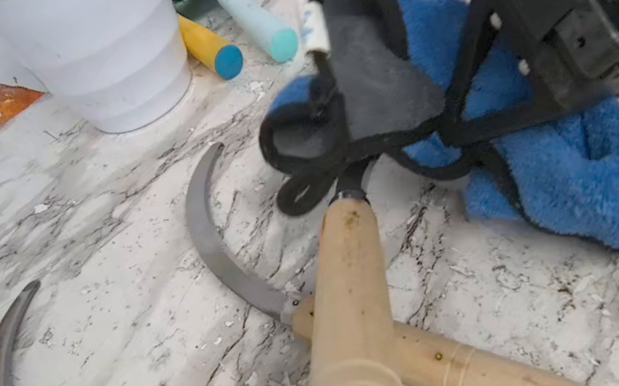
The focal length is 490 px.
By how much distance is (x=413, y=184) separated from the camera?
277 millimetres

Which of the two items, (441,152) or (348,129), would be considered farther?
(441,152)

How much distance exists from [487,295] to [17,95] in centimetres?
49.0

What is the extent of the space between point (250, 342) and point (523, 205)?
143 mm

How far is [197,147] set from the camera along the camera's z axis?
0.363 meters

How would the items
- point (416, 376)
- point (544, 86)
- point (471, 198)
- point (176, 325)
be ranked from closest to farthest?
point (544, 86) < point (416, 376) < point (471, 198) < point (176, 325)

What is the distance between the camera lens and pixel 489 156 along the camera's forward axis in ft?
0.686

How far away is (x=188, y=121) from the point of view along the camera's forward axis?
0.387 m

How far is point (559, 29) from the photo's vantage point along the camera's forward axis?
14.4 cm

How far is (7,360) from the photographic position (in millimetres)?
278

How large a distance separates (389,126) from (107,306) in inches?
7.56

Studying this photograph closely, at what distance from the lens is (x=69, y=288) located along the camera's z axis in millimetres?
309

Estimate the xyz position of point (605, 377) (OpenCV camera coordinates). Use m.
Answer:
(0.119, 0.069, 0.181)

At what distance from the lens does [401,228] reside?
0.853 ft

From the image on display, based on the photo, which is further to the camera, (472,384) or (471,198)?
(471,198)

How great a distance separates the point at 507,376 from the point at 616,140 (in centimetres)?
8.9

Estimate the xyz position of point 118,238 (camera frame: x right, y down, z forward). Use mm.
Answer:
(-122, 29, 325)

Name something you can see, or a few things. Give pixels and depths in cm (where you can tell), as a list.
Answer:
- rag [568,183]: 17.5 cm
- held sickle [353,378]
